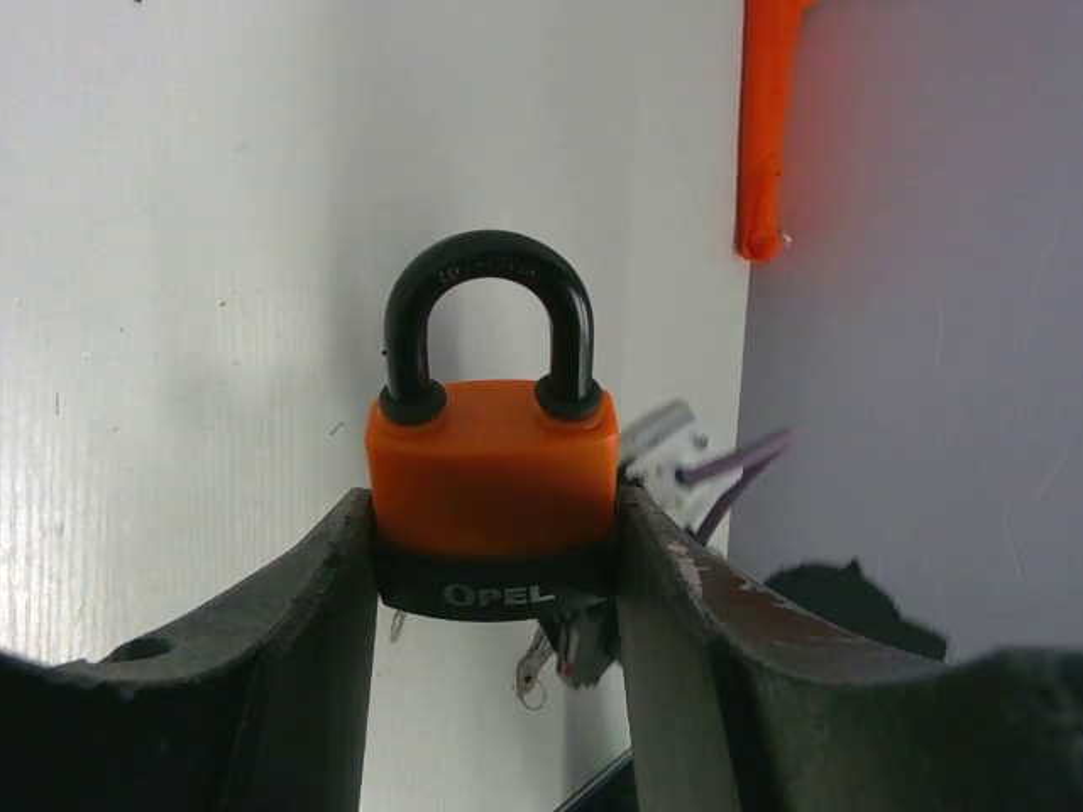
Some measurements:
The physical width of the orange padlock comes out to 4 centimeters.
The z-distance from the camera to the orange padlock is 12 centimeters.
